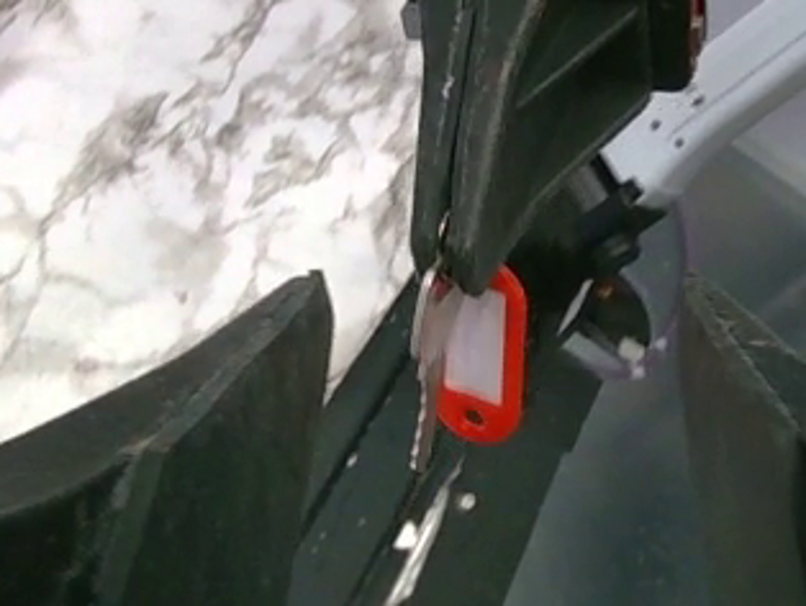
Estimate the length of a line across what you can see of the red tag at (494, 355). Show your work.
Actual size ~ 1.6 cm
Opposite edges: (448, 352), (525, 358)
Apparent size = sqrt((525 - 448)**2 + (358 - 352)**2) = 77 px
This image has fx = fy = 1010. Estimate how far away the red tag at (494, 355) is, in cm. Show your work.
Depth = focal length * actual size / apparent size = 1010 * 1.6 / 77 = 21.0 cm
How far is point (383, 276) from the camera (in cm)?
68.2
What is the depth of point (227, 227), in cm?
64.9
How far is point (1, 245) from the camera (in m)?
0.574
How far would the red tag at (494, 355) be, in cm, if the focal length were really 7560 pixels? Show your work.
Depth = focal length * actual size / apparent size = 7560 * 1.6 / 77 = 157.1 cm
